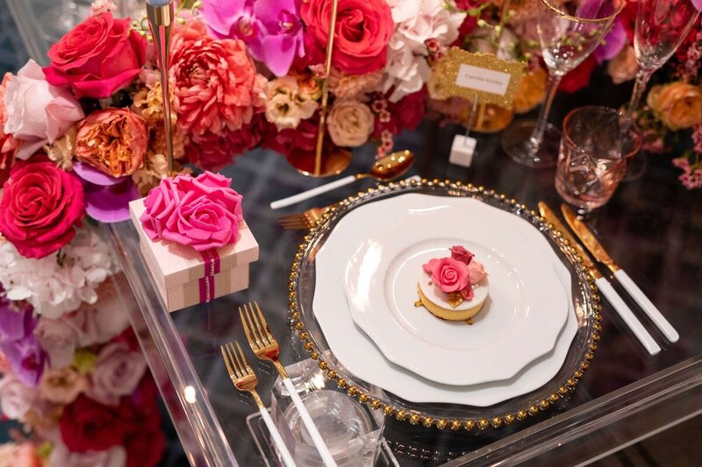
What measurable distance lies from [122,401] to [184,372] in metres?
0.36

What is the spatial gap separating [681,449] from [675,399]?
16cm

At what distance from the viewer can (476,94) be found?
1.25 metres

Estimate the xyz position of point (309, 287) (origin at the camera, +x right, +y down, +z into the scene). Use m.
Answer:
(-0.06, 0.07, 1.02)

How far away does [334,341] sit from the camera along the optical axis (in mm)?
952

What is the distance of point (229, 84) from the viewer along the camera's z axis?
111 cm

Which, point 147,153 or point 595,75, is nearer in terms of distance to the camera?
point 147,153

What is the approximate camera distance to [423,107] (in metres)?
1.31

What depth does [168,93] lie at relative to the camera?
1021mm

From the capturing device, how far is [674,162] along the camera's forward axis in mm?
1329

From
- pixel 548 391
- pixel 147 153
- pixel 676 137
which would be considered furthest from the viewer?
pixel 676 137

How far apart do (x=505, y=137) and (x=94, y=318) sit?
777 mm

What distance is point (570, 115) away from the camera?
1.28m

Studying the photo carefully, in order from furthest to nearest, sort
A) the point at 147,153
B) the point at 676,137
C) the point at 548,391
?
the point at 676,137
the point at 147,153
the point at 548,391

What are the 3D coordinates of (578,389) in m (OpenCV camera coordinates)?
(0.31, 0.21, 1.01)

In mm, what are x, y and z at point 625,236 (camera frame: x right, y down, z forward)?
(446, 4, 1230)

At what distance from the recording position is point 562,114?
144cm

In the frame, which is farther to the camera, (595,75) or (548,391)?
(595,75)

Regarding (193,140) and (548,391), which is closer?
(548,391)

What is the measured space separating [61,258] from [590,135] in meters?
0.88

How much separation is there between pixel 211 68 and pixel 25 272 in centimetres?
41

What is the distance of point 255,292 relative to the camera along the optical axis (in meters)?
1.08

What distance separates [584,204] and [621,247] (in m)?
0.09
